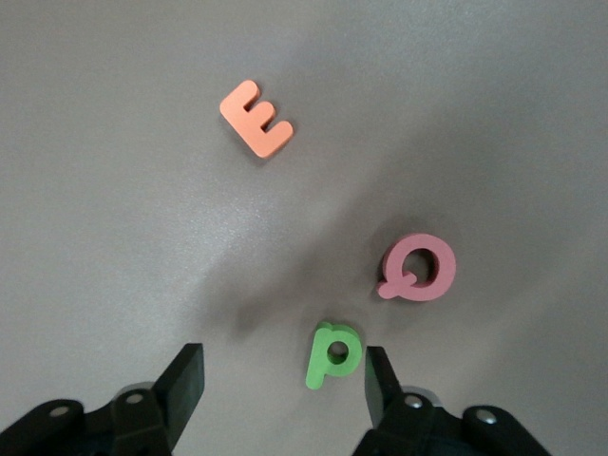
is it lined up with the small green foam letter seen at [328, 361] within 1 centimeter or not No.
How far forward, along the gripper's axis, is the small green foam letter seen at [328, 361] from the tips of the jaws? 1.4 centimeters along the approach axis.
